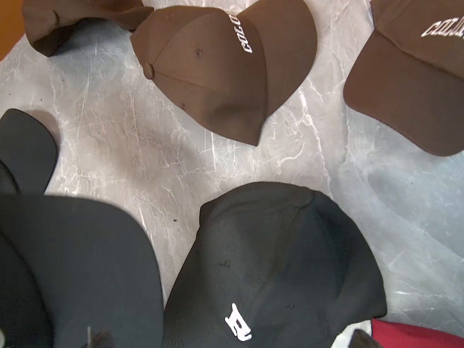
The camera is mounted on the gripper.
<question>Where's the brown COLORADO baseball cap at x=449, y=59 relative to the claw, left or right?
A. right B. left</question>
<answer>A</answer>
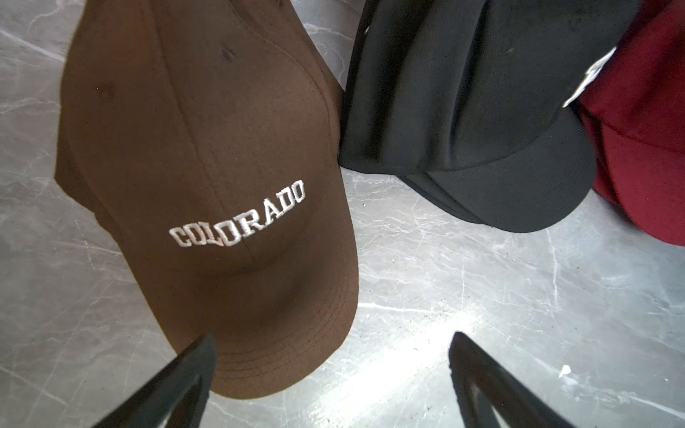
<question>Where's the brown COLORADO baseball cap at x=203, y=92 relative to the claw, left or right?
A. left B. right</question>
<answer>A</answer>
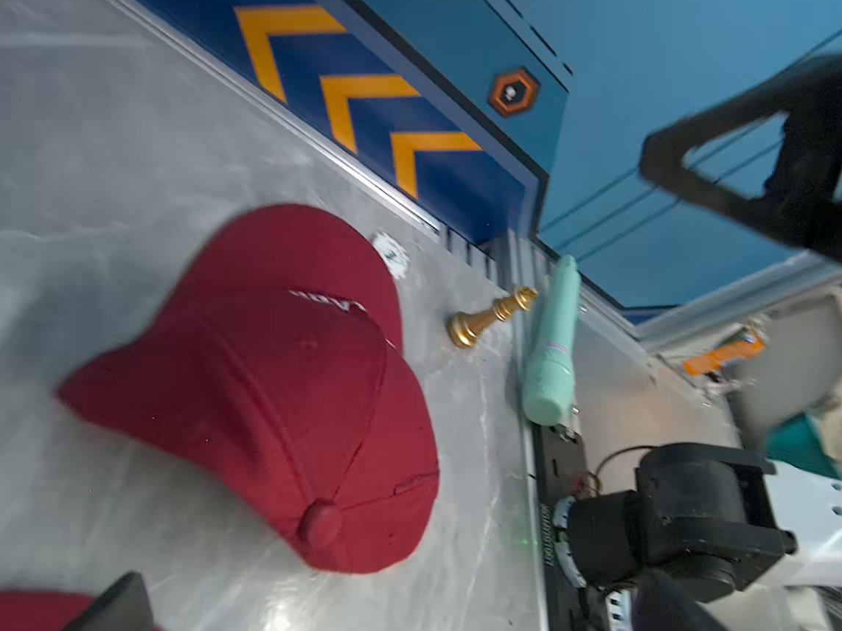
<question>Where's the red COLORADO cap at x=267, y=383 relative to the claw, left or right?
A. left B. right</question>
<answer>A</answer>
